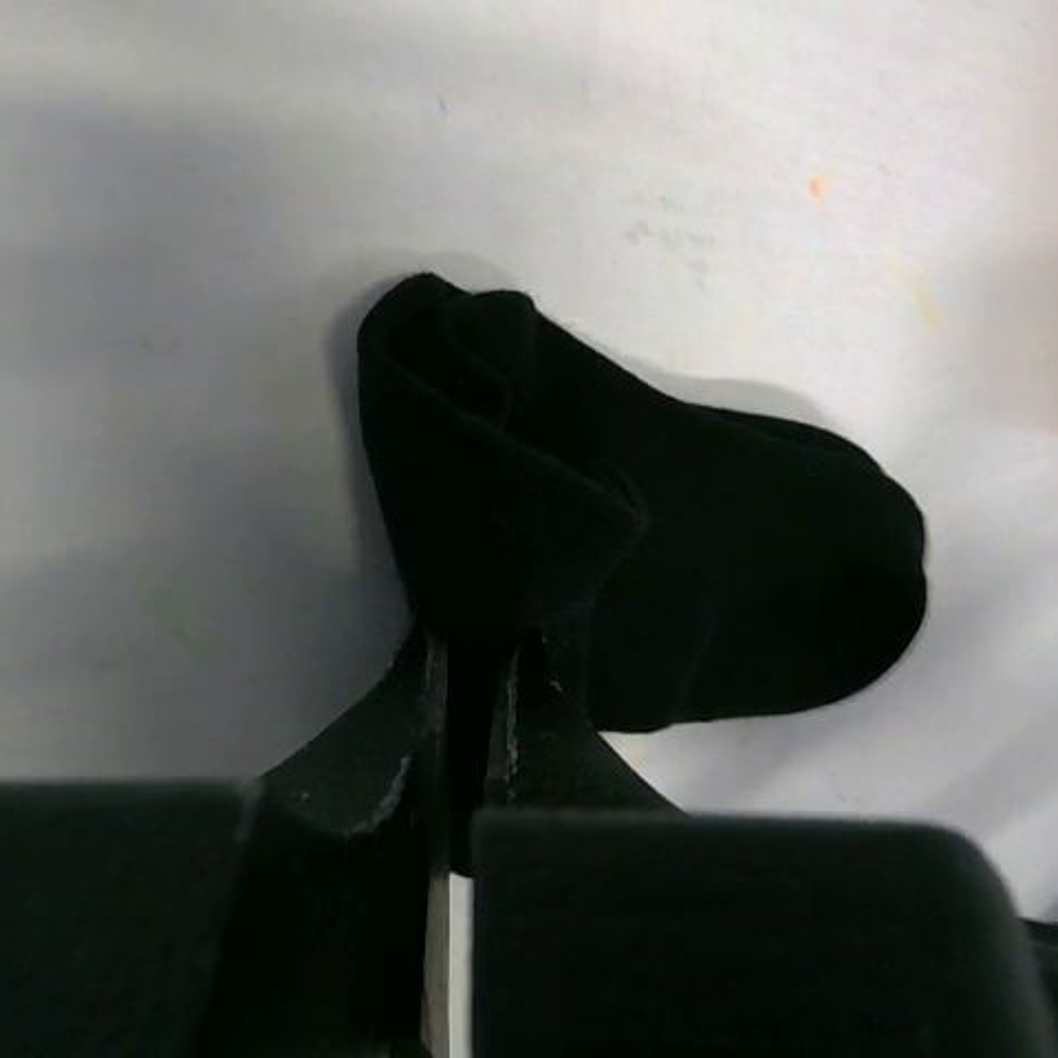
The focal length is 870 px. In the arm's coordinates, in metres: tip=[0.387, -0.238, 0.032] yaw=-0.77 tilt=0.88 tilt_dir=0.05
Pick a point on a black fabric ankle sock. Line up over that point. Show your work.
Black fabric ankle sock: at (713, 563)
Going straight down, the gripper lands at: (420, 602)
Gap right in the image ≈ 0.081 m
Gap up in the image ≈ -0.008 m (measured in the arm's xy plane; from this camera angle, the point appears above the landing spot)
Image right, in the arm's axes = (cos(yaw), sin(yaw)) = (cos(-0.77), sin(-0.77)) = (0.718, -0.696)
Image up, in the arm's axes = (-sin(yaw), cos(yaw)) = (0.696, 0.718)
Move = gap right · image right + gap up · image up = 0.081 · (0.718, -0.696) + (-0.008) · (0.696, 0.718) = (0.053, -0.062) m
New position = tip + move = (0.387, -0.238) + (0.053, -0.062) = (0.440, -0.300) m
Length of the move = √(0.053² + (-0.062)²) = 0.082 m
Lined up before moving (within 0.02 m)? 0.082 ≥ 0.02, so no
